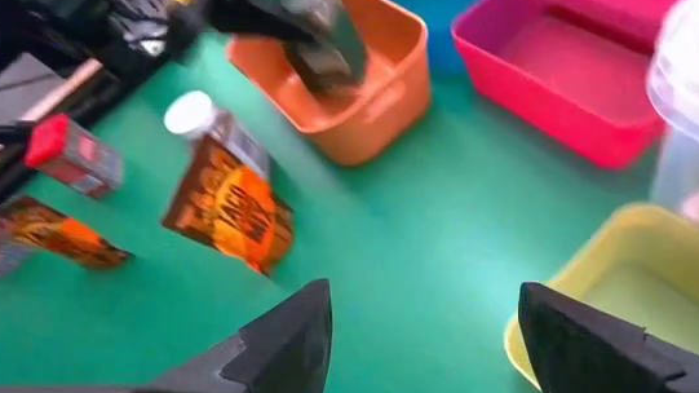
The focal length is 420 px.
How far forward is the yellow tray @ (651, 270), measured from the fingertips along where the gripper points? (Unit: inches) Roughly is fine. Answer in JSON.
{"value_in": 7}

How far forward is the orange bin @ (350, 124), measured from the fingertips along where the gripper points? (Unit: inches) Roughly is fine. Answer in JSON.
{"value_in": 11}

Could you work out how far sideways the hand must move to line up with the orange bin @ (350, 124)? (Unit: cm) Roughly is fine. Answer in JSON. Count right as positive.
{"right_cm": -4}

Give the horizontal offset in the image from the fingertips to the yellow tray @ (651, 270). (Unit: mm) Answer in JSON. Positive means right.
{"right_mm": 172}

